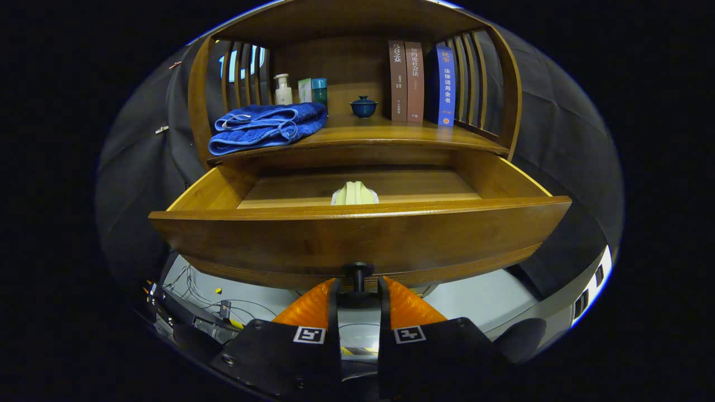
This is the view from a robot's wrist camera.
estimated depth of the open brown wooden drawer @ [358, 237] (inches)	4.8
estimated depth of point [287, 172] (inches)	16.4
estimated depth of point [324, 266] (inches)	5.5
